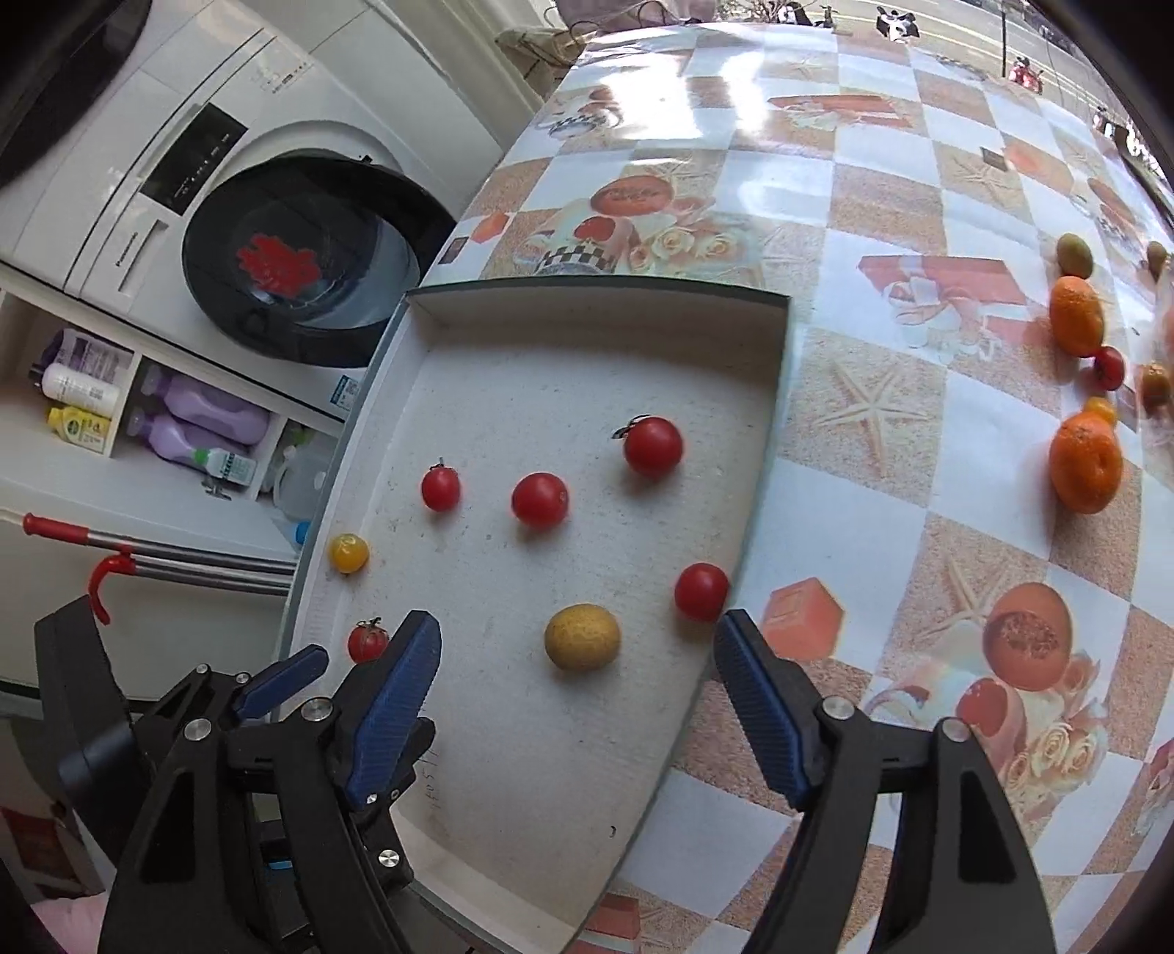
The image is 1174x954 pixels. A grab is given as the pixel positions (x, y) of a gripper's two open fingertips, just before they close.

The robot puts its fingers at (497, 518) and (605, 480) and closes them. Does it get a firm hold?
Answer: Yes

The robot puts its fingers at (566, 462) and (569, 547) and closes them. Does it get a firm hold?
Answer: Yes

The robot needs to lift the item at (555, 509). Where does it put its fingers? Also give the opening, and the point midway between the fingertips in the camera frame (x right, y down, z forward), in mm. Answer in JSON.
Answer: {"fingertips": [[528, 553], [574, 459]], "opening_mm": 44, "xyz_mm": [-10, 2, 187]}

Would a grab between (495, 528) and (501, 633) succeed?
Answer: No

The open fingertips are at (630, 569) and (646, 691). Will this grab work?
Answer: No

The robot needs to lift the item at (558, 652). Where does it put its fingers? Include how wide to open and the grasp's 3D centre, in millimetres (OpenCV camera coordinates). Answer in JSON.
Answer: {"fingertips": [[584, 579], [599, 694]], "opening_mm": 45, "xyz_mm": [6, 51, 166]}

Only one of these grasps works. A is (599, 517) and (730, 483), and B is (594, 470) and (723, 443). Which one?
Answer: B

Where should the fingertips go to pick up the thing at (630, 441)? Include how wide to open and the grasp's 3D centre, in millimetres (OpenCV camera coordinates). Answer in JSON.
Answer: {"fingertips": [[612, 486], [704, 421]], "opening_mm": 45, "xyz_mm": [32, -18, 173]}

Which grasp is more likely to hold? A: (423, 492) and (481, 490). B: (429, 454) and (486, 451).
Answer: A

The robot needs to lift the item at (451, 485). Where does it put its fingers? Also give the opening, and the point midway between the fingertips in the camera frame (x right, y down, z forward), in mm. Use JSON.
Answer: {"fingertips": [[431, 457], [472, 525]], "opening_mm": 47, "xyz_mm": [-61, -6, 212]}

